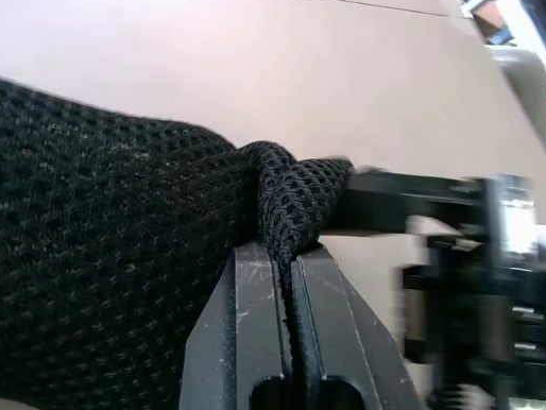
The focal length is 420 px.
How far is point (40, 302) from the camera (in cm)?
7.4
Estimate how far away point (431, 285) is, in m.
0.126
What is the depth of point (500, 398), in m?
0.122
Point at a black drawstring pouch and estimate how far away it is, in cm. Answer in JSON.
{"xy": [75, 286], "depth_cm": 7.6}
